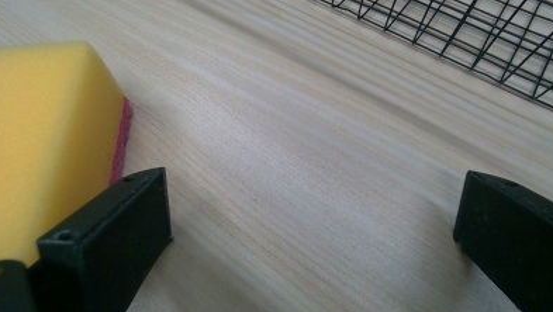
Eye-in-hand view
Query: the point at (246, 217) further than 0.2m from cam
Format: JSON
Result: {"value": false}
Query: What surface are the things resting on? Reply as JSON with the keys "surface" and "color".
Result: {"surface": "wood-grain tabletop or similar flat surface", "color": "light greyish beige"}
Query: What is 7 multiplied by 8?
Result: It's 56.
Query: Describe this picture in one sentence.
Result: A close view from a gripper shows its two black fingers over a pale wood-grain surface, with a yellow sponge with a pink-purple layer at the left and part of a black wire grid at the top right.
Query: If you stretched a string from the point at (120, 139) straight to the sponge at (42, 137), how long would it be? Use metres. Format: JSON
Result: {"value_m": 0.032}
